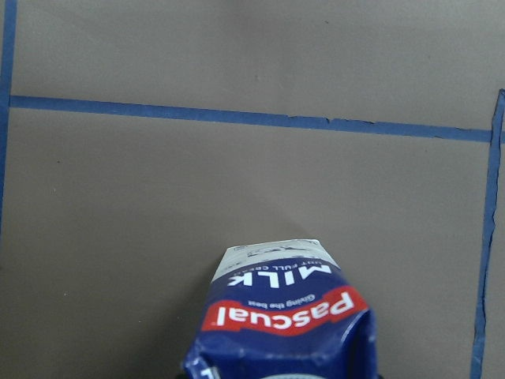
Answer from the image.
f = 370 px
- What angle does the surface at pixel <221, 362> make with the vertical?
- about 77°
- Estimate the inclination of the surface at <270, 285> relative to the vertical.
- about 12°
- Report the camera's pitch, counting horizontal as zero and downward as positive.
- about 89°
